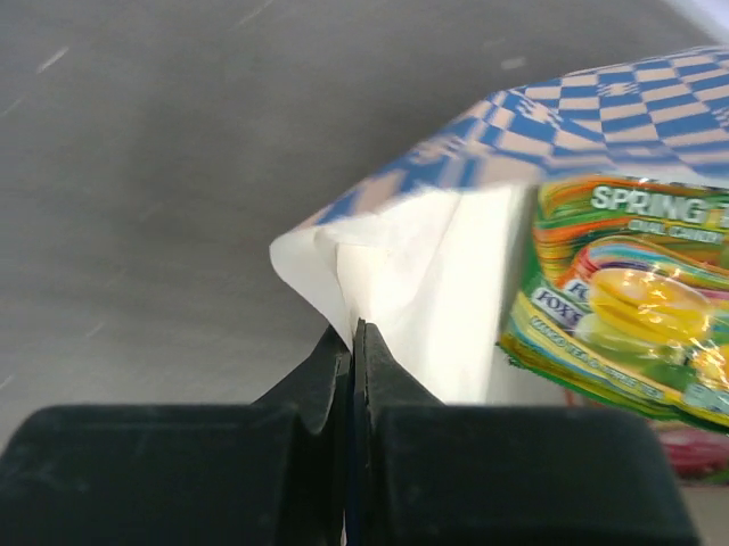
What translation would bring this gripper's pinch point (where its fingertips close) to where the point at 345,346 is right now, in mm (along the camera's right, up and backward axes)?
(-1, 0, 32)

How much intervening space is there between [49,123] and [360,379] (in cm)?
19.2

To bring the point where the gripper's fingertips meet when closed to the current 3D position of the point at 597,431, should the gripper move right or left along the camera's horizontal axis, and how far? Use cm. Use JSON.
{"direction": "right", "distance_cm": 2.0}

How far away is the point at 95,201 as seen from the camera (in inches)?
8.09

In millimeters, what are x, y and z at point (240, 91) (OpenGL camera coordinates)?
(-59, 95, -226)

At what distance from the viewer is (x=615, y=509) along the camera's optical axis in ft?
0.10

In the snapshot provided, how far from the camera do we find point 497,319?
286 millimetres

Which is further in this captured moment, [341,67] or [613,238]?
[341,67]

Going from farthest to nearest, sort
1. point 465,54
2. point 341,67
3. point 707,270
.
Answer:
point 465,54
point 341,67
point 707,270

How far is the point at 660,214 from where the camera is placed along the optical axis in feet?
0.69

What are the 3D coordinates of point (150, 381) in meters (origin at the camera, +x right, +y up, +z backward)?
(-0.104, -0.052, -0.223)

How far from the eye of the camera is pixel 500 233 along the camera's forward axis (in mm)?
273

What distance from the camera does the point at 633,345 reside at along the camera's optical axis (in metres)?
0.23

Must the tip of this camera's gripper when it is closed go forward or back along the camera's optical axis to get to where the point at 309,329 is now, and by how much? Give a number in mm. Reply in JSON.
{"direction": "forward", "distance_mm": 104}

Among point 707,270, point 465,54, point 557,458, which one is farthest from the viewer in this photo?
point 465,54

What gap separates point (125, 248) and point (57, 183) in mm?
40

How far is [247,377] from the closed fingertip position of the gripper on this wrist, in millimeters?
116

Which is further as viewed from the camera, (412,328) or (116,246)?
(412,328)

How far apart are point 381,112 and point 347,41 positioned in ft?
0.14

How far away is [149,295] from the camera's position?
0.22 metres

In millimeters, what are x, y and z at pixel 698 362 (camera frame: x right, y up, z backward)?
(165, -41, -214)

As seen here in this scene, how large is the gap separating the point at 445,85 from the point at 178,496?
0.28 metres

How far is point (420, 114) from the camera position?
0.27 metres

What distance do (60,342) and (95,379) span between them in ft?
0.08

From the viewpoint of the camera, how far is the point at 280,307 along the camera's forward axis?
0.808ft

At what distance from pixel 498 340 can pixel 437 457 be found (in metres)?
0.28

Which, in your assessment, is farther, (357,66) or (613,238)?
(357,66)
